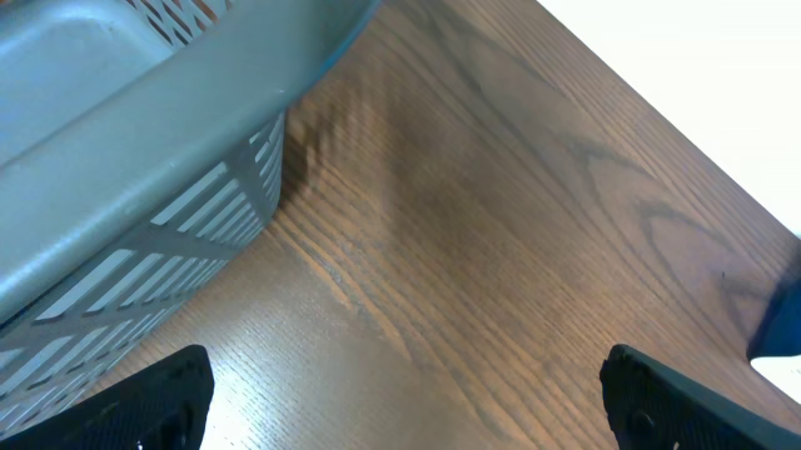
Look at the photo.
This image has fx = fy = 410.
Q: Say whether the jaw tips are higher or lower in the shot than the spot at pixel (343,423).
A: Higher.
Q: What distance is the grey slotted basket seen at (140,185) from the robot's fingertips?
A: 6.8 cm.
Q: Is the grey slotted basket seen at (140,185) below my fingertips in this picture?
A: No.
